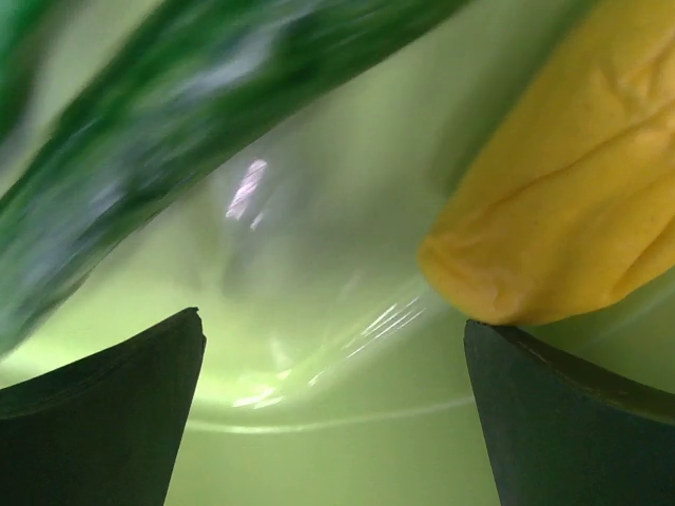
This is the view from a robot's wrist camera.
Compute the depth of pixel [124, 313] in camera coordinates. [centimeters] 17 cm
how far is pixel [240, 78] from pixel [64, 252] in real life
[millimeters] 62 mm
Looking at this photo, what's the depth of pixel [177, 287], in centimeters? 16 cm
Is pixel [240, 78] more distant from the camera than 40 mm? yes
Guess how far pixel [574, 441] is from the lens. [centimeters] 8 cm
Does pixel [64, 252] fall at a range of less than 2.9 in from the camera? no
